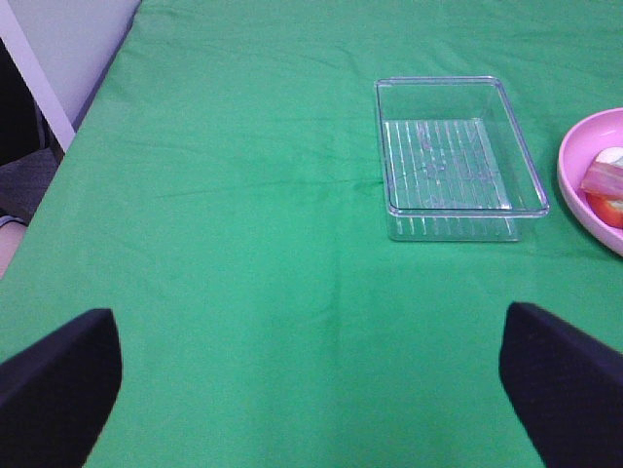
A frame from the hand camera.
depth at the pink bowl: 50.3 centimeters
